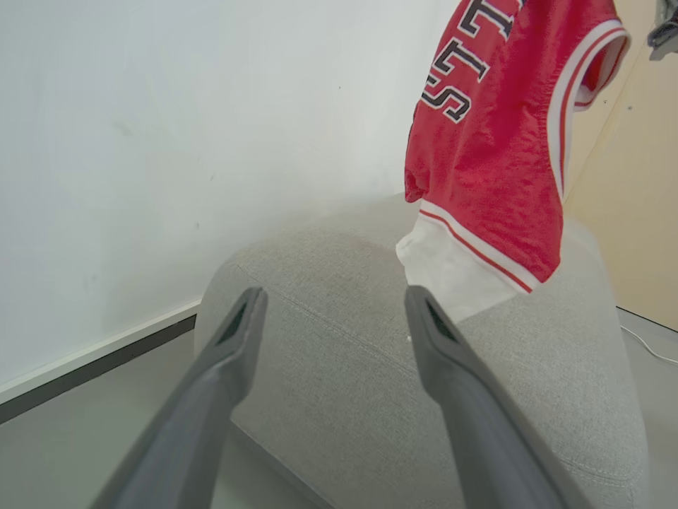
> 97 centimeters — is the point at x=337, y=307 closer than that to the camera?
Yes
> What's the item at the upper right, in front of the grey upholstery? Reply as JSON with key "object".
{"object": "red sports jersey"}
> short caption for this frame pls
Gripper view of upholstered furniture and garment
> Could you check if the point at x=297, y=314 is closer to the camera than 80 centimeters?
Yes
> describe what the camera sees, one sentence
A red jersey with white trim hangs over a grey upholstered piece of furniture beside a white wall, with two grey gripper fingers in the foreground.
> Quick one: depth of the seat near x=369, y=367? No need to be exact. Reply in plain English.
The seat near x=369, y=367 is at a depth of 36 centimeters.
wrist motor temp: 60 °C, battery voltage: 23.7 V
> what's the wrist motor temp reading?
The wrist motor temperature is 60 °C.
> what's the gap in depth from the jersey near x=495, y=141 to the point at x=423, y=177
No need to be exact. Reply in plain English.
Depth-wise, the point at x=423, y=177 exceeds the jersey near x=495, y=141 by 8 centimeters.
